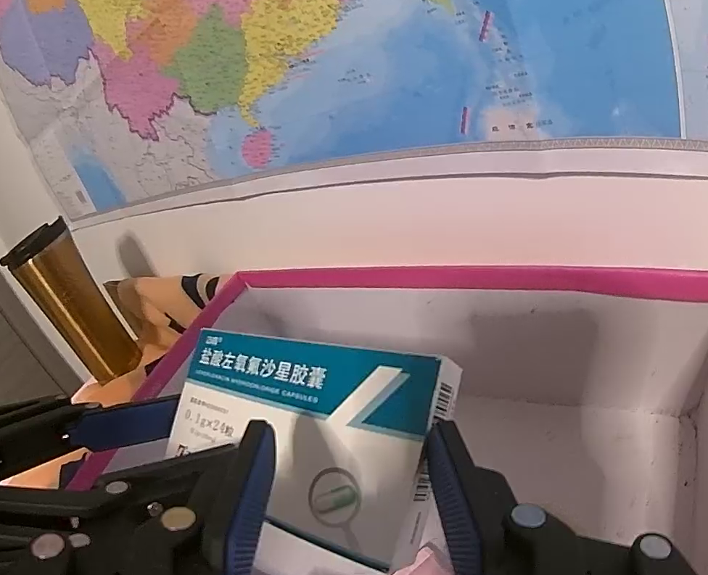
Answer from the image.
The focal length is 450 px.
Q1. Give me the depth of the spot at x=175, y=317. Round it. Tell me briefly.
A1. 46 cm, roughly.

Q2. Give me the depth of the spot at x=587, y=420. Round it. Tell me briefly.
A2. 22 cm, roughly.

Q3. Give me the depth of the spot at x=56, y=297. Round it. Tell me briefly.
A3. 40 cm, roughly.

Q4. Give me the depth of the spot at x=627, y=559. Round it. Tell me briefly.
A4. 6 cm, roughly.

Q5. Give me the depth of the spot at x=36, y=67. Round it. Tell me briefly.
A5. 40 cm, roughly.

Q6. Give me the depth of the spot at x=303, y=402. Round it. Tell me briefly.
A6. 15 cm, roughly.

Q7. Along the viewing direction, how far away is the spot at x=590, y=507? Round it. Tell me briefly.
A7. 19 cm.

Q8. How far from the spot at x=303, y=402 is the spot at x=36, y=67? Round it. Tell me briefly.
A8. I get 55 cm.

